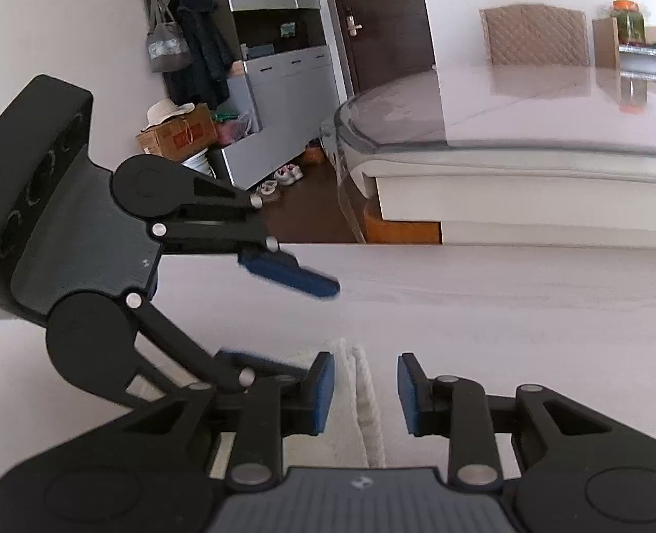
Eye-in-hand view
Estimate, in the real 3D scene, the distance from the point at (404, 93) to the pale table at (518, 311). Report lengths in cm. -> Approximately 39.8 centimeters.
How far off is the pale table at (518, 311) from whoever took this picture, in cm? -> About 22.1 centimeters from the camera.
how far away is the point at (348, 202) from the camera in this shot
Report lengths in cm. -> About 34.3 centimeters from the camera.
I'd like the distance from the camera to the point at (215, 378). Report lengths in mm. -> That's 172 millimeters.
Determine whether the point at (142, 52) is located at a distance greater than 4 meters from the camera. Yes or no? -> no
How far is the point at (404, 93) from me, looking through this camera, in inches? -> 19.9 inches, roughly.
